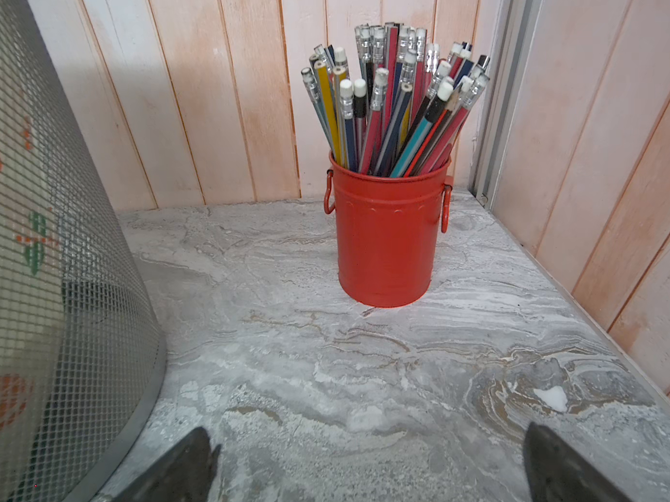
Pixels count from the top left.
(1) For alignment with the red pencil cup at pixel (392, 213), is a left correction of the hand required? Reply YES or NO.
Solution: NO
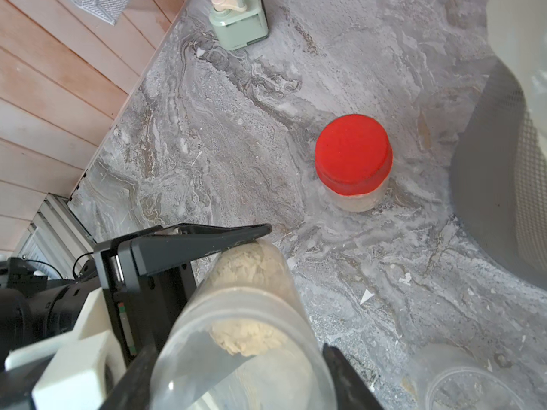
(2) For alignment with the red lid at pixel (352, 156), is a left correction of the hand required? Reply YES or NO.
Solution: NO
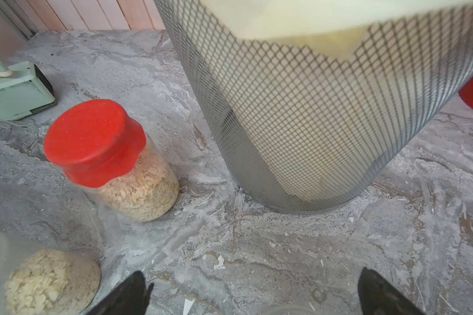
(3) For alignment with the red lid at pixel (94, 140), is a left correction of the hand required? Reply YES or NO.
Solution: YES
